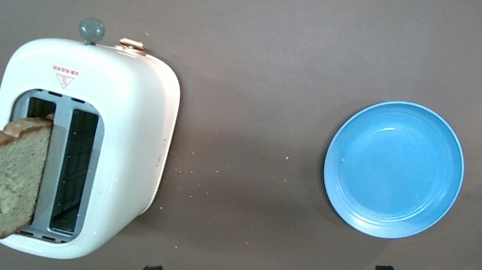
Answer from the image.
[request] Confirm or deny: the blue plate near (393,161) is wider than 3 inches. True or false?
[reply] True.
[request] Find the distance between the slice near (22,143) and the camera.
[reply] 12.4 inches.
